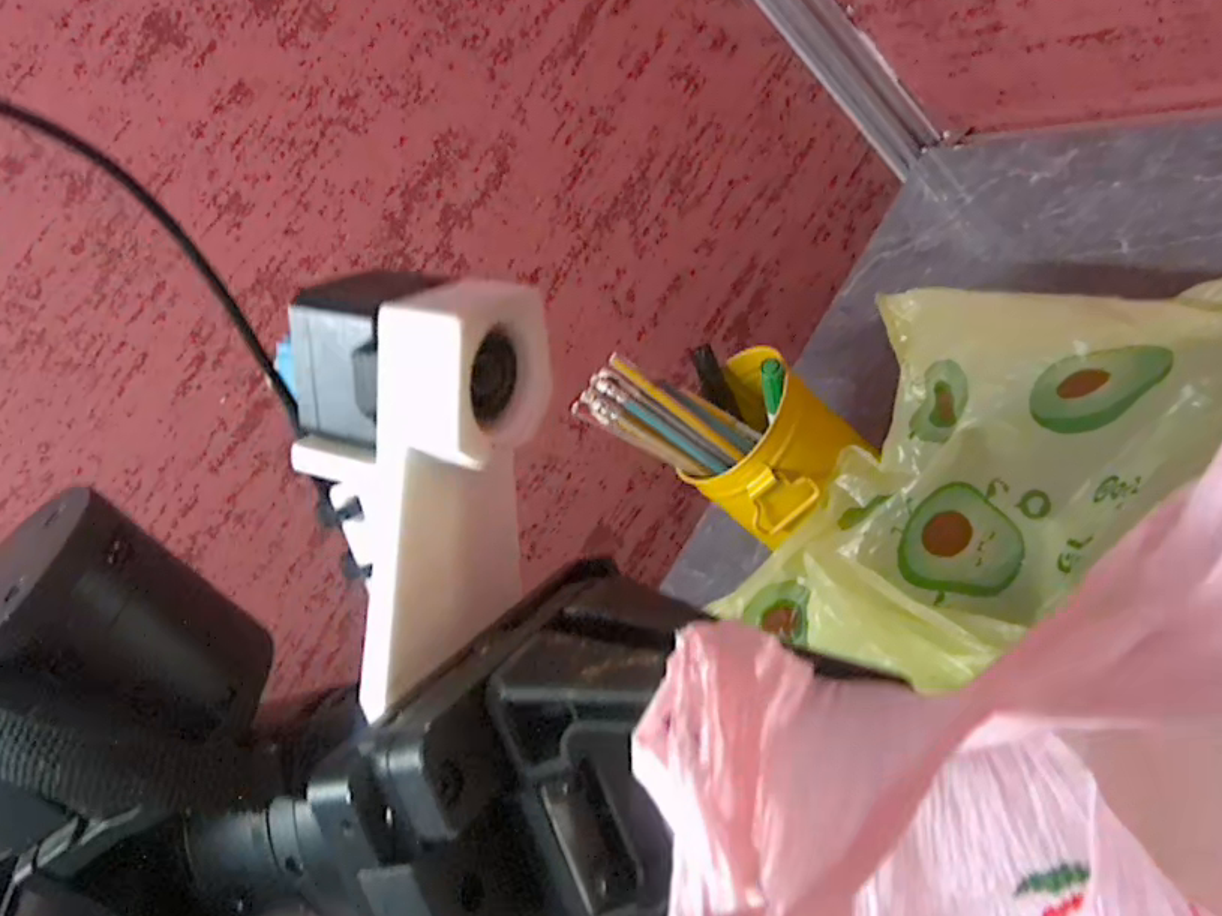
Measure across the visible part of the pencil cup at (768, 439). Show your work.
Actual size ≈ 8.5 cm
Opposite edges: (709, 500), (814, 393)
Size in pixels = √((814 − 709)² + (500 − 393)²) = 150 px
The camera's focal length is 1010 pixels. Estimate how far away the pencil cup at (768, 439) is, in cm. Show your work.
Depth = focal length × actual size ÷ size in pixels = 1010 × 8.5 ÷ 150 = 57.2 cm
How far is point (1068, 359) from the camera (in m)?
0.49
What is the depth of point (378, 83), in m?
0.67
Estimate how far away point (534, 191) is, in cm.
73.6
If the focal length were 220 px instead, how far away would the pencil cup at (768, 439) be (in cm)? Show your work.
Depth = focal length × actual size ÷ size in pixels = 220 × 8.5 ÷ 150 = 12.5 cm
